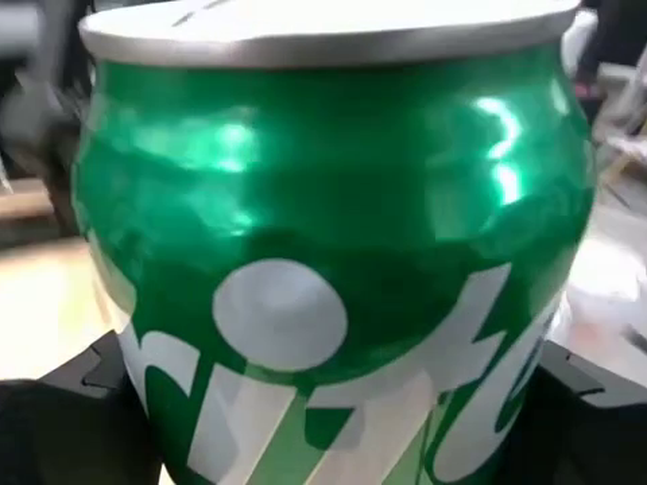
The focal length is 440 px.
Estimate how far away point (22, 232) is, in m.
0.540
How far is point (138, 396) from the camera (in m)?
0.068
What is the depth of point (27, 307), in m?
0.463
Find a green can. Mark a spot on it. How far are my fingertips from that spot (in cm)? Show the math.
Where the fingertips would meet: at (320, 319), depth ~ 10.9 cm
Green can: at (334, 175), depth ~ 4.6 cm
Ahead = object depth - fingertip depth = 4.6 - 10.9 = -6.3 cm
Right of the fingertips ~ -0.5 cm
Down from the fingertips ~ -2.6 cm
Total distance = sqrt(ahead**2 + right**2 + down**2) = sqrt((-6.3)**2 + (-0.5)**2 + (-2.6)**2) = 6.8 cm
